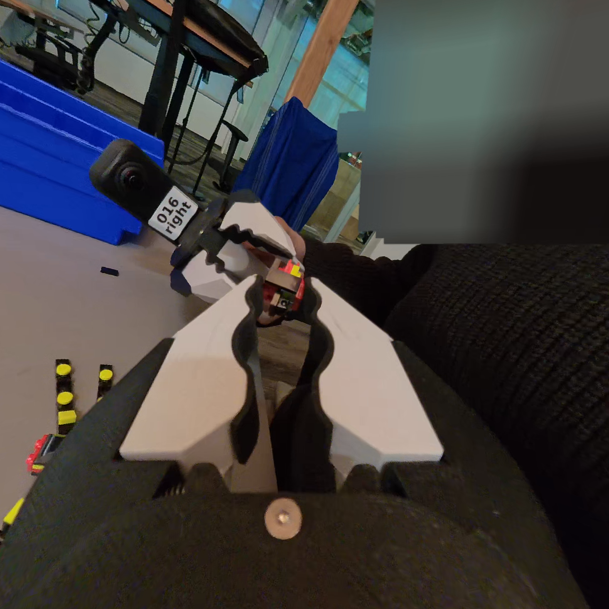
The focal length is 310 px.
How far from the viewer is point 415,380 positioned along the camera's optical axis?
0.08 meters

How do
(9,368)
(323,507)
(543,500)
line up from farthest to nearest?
1. (9,368)
2. (543,500)
3. (323,507)

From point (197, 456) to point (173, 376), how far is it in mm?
24

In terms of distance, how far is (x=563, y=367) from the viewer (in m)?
0.14

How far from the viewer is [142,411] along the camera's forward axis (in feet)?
0.23

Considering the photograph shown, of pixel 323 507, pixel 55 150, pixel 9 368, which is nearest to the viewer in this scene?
pixel 323 507

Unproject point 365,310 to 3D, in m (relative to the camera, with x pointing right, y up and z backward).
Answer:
(0.066, -0.008, -0.354)

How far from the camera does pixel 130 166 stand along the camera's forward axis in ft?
0.74

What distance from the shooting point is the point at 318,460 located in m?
0.22

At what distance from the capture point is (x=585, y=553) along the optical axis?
11.9 cm

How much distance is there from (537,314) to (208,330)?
157mm

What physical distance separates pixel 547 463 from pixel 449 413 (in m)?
0.10

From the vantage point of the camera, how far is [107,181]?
220 millimetres

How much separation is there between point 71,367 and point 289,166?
1.77 metres

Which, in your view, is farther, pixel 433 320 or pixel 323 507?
pixel 433 320

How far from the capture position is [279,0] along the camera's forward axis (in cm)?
485.9

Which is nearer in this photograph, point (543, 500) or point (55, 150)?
point (543, 500)

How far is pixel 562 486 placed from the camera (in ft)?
0.42

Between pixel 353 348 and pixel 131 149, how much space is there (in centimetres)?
23.0

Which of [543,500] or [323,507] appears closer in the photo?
[323,507]

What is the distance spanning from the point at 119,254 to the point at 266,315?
0.698ft

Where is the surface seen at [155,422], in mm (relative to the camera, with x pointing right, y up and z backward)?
(-34, -27, -67)

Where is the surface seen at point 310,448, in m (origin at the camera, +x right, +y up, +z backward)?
(0.003, -0.109, -0.232)
